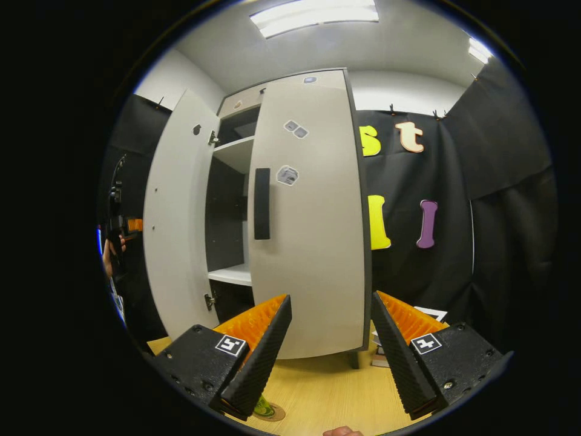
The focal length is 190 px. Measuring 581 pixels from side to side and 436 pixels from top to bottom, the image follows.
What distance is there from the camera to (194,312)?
0.415 meters

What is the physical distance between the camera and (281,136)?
12.70 inches

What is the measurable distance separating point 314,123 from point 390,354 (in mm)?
410

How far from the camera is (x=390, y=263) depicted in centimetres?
73.9

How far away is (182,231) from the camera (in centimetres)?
45.1

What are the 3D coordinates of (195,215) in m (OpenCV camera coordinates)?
(-0.305, -0.015, 0.518)

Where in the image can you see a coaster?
(269, 412)

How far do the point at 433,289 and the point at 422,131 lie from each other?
1031 millimetres

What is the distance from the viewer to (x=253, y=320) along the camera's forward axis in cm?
10.3

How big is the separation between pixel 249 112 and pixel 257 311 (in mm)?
672

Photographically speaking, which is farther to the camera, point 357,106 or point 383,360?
point 357,106

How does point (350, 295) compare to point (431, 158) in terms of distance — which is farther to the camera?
point (431, 158)

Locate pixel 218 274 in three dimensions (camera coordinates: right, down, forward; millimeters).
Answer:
(-246, 198, 541)

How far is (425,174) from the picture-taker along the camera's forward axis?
720mm

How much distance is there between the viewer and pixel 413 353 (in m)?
0.046

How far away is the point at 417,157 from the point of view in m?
0.722

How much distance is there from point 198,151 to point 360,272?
605mm
